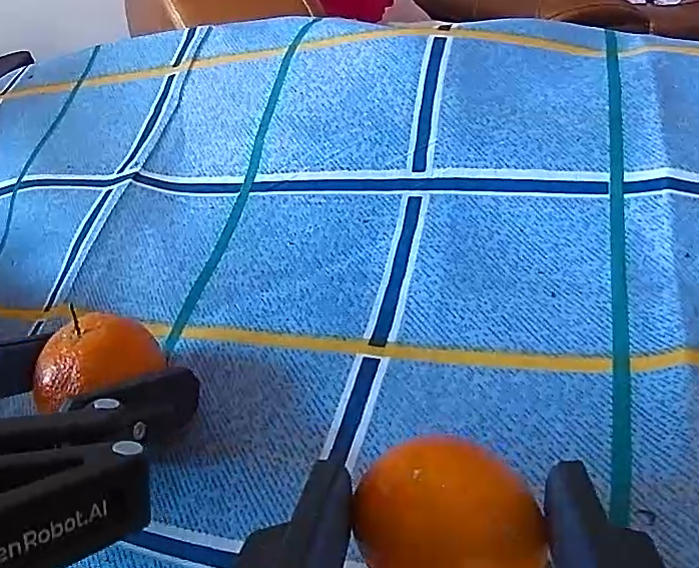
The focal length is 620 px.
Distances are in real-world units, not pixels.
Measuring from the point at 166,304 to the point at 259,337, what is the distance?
47 millimetres

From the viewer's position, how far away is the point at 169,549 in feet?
0.506

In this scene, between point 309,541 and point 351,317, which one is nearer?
point 309,541

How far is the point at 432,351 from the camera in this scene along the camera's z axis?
0.636 feet

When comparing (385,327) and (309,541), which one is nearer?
(309,541)

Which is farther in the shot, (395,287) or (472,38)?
(472,38)

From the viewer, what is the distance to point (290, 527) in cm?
9.5

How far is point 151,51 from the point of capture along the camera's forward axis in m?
0.340

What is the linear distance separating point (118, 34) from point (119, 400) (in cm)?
244.6

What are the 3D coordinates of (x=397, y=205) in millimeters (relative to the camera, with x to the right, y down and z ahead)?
(18, -31, 242)

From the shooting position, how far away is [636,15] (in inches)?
69.73

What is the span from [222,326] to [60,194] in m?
0.144

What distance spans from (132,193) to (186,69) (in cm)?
8.8

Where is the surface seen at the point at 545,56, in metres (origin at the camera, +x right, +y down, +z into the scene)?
(0.084, -0.102, 0.250)

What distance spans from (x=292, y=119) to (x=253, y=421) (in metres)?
0.146

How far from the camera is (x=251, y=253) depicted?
0.245m

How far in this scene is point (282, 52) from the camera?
0.296m

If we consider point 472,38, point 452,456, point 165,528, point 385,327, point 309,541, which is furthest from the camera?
point 472,38

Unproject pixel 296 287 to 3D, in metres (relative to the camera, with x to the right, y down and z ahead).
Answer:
(-0.020, 0.001, 0.228)

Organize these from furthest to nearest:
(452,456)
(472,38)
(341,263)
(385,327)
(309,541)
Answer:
(472,38) > (341,263) > (385,327) > (452,456) > (309,541)

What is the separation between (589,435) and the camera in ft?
0.518

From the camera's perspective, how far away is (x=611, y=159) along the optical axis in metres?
0.220

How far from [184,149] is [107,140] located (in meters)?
0.058
